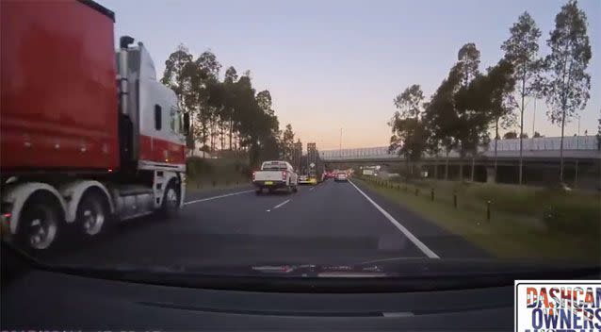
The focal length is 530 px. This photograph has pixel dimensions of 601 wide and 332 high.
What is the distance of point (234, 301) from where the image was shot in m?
4.33

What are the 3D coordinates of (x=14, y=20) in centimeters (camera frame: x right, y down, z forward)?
(-350, -178, 645)

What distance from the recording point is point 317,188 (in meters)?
46.3

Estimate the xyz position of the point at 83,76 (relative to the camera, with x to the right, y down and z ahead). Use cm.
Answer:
(-333, -137, 809)

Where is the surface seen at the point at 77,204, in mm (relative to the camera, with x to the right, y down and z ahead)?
(-3519, 603, 8320)

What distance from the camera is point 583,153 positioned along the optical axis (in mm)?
24266

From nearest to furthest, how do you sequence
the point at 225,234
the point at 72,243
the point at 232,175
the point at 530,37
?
the point at 72,243, the point at 225,234, the point at 530,37, the point at 232,175

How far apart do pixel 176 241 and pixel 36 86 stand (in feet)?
11.3

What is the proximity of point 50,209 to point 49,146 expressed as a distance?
2.98 feet

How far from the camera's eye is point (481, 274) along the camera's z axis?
15.5 ft

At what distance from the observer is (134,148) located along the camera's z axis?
36.3 feet

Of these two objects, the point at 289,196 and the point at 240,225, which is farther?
the point at 289,196

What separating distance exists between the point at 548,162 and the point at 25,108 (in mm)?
29863

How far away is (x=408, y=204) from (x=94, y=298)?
20.5 meters

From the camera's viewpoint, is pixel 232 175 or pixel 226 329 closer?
pixel 226 329

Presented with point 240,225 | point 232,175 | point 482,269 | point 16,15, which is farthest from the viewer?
point 232,175

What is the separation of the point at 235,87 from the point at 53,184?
23.8 feet

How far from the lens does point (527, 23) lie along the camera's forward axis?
53.3 feet

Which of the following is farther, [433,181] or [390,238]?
[433,181]

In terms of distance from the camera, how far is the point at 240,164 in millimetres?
25719

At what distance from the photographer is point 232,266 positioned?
5.01 m

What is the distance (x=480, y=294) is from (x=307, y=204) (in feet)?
57.0

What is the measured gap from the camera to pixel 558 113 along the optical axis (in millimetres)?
27984
